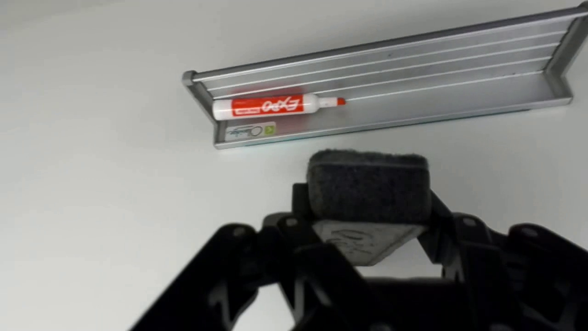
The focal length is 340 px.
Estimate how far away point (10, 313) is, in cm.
29.8
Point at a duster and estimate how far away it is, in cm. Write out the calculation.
Location: (368, 191)
Edges: (310, 207), (431, 207)
Size in pixels = 431 - 310 = 121 px
True size ≈ 4.6 cm
Distance = focal length · true size / size in pixels = 340 · 4.6 / 121 = 12.9 cm
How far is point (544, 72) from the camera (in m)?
0.281
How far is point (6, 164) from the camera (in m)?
0.376
